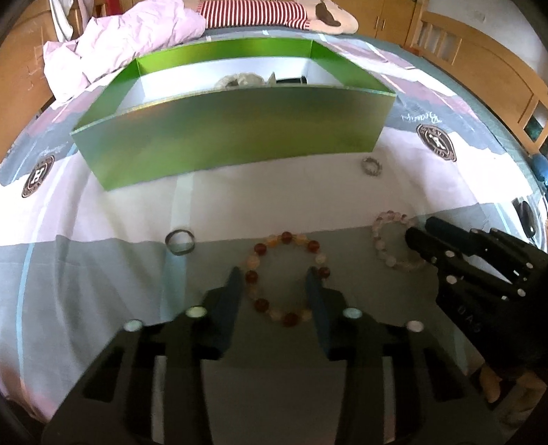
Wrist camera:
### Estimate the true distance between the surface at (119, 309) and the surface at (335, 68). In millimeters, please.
331

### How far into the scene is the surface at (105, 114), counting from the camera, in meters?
0.143

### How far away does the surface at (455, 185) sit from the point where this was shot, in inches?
7.7

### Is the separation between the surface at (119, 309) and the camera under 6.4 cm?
nope

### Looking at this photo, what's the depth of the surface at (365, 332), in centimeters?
6.3

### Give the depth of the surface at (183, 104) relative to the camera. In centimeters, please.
11.5

